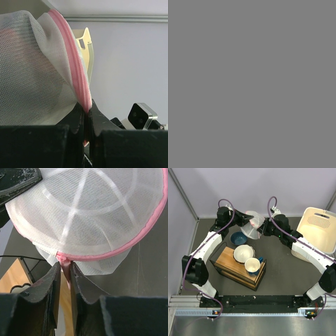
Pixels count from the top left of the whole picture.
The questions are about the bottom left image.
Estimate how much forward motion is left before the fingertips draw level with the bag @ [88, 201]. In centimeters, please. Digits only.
3.1
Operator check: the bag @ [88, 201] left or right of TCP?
right
